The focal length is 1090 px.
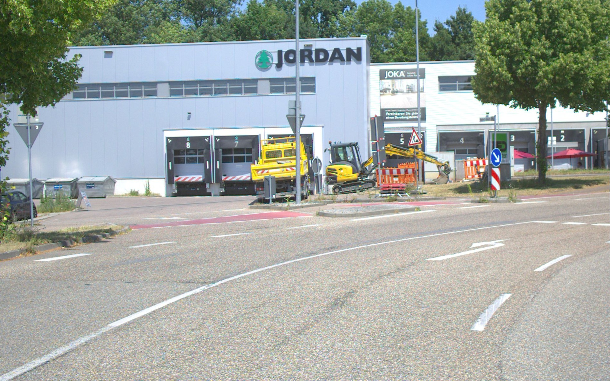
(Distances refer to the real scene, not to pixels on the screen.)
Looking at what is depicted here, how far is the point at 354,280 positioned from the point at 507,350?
5.42 metres

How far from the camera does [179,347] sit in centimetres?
917

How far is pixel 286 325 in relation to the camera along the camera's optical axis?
34.0 ft

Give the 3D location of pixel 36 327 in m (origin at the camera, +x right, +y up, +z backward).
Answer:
(-2.53, -1.33, -10.33)

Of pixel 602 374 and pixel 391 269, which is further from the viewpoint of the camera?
pixel 391 269

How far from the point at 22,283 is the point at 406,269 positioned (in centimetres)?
538

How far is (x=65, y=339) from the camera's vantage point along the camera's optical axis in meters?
9.60

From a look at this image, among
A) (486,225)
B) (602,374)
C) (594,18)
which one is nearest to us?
(602,374)

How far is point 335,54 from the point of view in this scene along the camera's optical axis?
3127 inches

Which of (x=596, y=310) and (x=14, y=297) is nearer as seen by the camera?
(x=596, y=310)

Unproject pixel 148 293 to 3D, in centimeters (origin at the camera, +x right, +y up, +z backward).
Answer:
(-186, -128, -1309)

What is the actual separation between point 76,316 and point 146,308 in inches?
34.2

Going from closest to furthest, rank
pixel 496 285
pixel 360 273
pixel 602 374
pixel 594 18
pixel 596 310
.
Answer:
pixel 602 374 → pixel 596 310 → pixel 496 285 → pixel 360 273 → pixel 594 18

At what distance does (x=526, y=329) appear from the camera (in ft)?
33.4

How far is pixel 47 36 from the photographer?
18945mm

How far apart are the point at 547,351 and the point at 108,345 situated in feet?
12.1

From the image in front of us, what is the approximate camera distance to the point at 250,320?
10.8 m

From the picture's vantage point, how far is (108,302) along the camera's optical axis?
12.1m

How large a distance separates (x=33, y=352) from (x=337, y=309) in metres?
3.70

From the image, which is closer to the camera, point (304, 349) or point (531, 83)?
point (304, 349)

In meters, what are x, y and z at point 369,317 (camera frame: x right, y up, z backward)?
(0.66, -1.30, -10.85)

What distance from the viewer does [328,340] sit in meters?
9.49

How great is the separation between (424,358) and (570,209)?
23.1 meters
